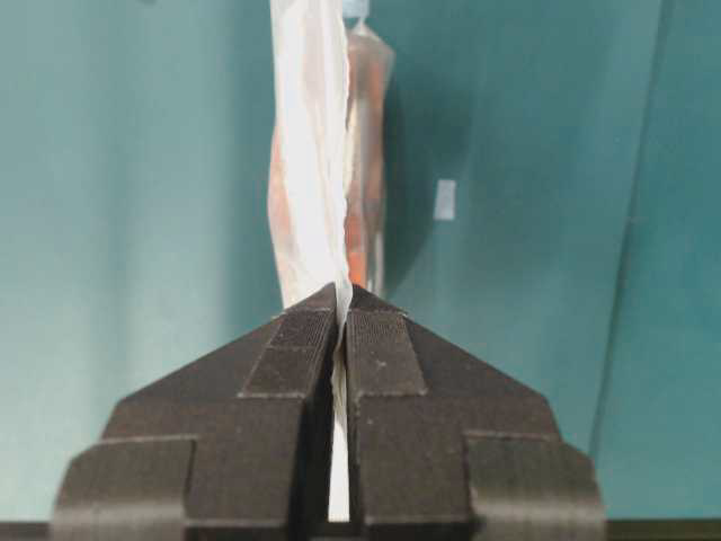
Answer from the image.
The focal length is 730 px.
How much distance separates the camera from pixel 82,126? -> 32.5 centimetres.
depth from camera for the small white tag at 445,200 -> 33.8 centimetres.
depth of pixel 479,44 -> 31.4 centimetres.
depth check: pixel 616,347 vs pixel 112,55, which is farther -> Pixel 616,347.
